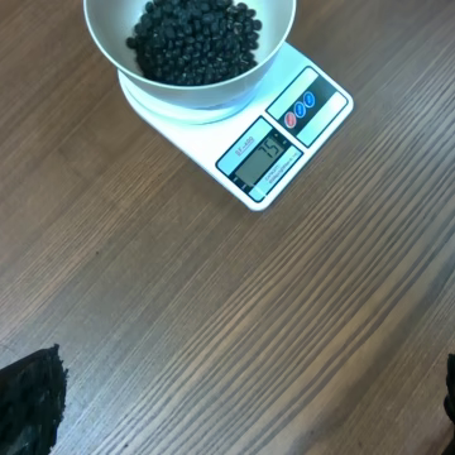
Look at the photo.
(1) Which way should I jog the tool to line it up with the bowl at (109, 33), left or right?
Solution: left
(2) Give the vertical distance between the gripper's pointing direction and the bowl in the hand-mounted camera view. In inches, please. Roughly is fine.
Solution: up by 3 in
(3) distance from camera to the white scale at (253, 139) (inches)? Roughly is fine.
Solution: approx. 15 in
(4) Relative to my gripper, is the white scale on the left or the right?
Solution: left
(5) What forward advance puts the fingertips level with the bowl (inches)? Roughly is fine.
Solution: approx. 12 in
